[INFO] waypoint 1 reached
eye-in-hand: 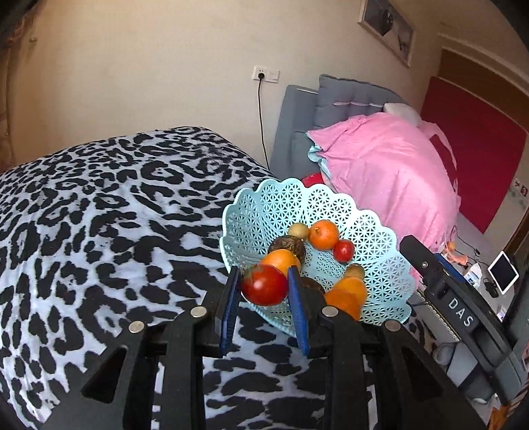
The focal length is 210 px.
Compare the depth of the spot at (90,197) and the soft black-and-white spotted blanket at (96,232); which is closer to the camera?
soft black-and-white spotted blanket at (96,232)
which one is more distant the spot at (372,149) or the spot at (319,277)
spot at (372,149)
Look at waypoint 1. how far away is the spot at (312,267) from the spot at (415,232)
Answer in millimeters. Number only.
764
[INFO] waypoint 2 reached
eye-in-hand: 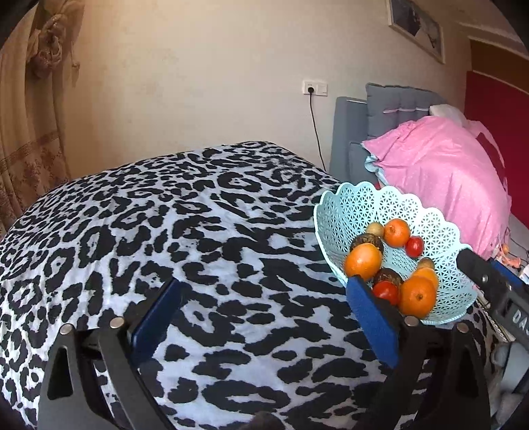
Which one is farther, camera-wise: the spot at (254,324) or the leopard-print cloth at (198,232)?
leopard-print cloth at (198,232)
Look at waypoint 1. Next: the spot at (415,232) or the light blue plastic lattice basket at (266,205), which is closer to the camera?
light blue plastic lattice basket at (266,205)
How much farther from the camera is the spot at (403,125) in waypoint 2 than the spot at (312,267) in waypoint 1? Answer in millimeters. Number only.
812
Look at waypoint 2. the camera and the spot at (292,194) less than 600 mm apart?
Yes
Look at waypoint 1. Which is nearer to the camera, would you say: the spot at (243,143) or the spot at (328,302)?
spot at (328,302)
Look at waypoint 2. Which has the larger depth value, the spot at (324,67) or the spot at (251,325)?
spot at (324,67)
